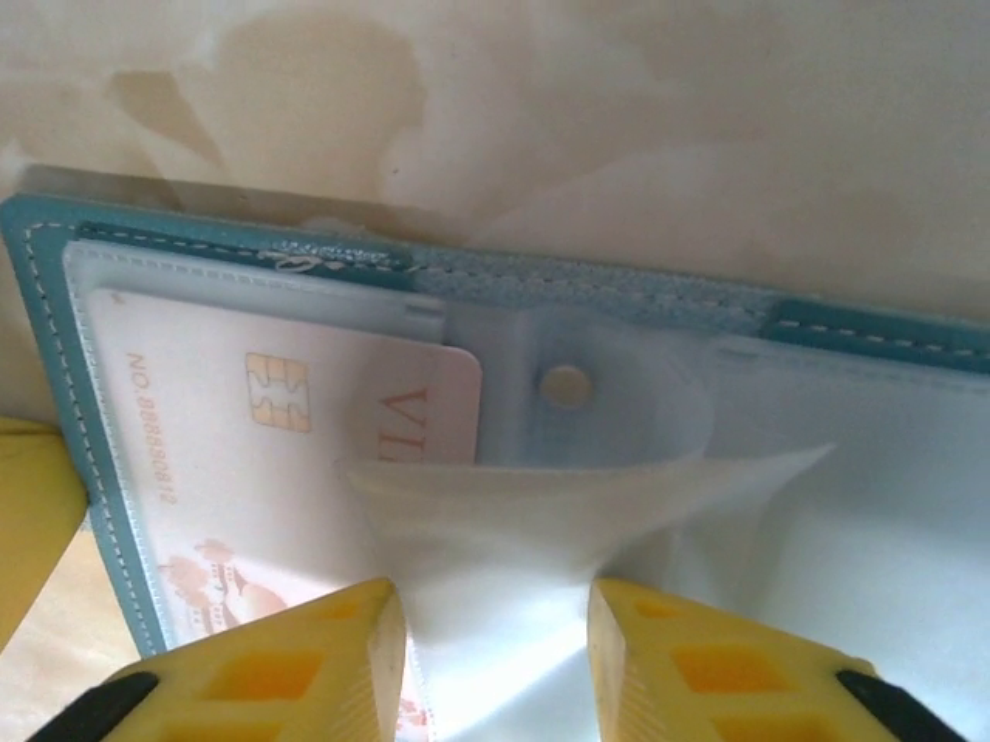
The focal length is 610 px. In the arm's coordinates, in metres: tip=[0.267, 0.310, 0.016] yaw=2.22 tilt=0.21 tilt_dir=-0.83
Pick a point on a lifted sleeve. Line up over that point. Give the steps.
Lifted sleeve: pixel (590, 478)
Spot straight below the gripper: (500, 604)
Gap right in the image: about 0.012 m
Gap up in the image: about 0.024 m
Image right, in the arm's axes = (cos(yaw), sin(yaw)) = (cos(2.22), sin(2.22)) = (-0.605, 0.797)
Image up, in the arm's axes = (-sin(yaw), cos(yaw)) = (-0.797, -0.605)
Move = gap right * image right + gap up * image up = 0.012 * (-0.605, 0.797) + 0.024 * (-0.797, -0.605) = (-0.026, -0.005) m
Goal = tip + move = (0.267, 0.310) + (-0.026, -0.005) = (0.241, 0.305) m
Length of the move = sqrt((-0.026)^2 + (-0.005)^2) = 0.026 m
Lined up already (within 0.02 m)? 0.026 >= 0.02, so no
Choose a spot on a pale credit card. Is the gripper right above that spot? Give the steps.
Pale credit card: pixel (263, 464)
Spot straight below the gripper: (500, 604)
Gap right in the image: about -0.036 m
Gap up in the image: about 0.020 m
Image right, in the arm's axes = (cos(yaw), sin(yaw)) = (cos(2.22), sin(2.22)) = (-0.605, 0.797)
Image up, in the arm's axes = (-sin(yaw), cos(yaw)) = (-0.797, -0.605)
Move = gap right * image right + gap up * image up = -0.036 * (-0.605, 0.797) + 0.020 * (-0.797, -0.605) = (0.006, -0.041) m
Goal = tip + move = (0.267, 0.310) + (0.006, -0.041) = (0.273, 0.269) m
Length of the move = sqrt(0.006^2 + (-0.041)^2) = 0.041 m
Lined up (within 0.02 m)? 0.041 >= 0.02, so no
